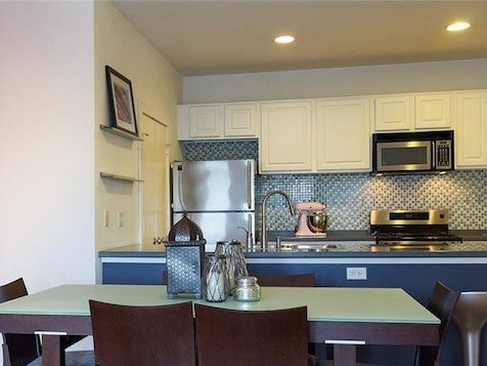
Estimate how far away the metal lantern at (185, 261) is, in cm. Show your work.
Edges: (185, 214), (185, 295)
Real size ≈ 31.4 cm
Apparent size = 295 − 214 = 81 px
Focal length ≈ 570 px
Distance = focal length × real size ÷ apparent size = 570 × 31.4 ÷ 81 = 221.0 cm
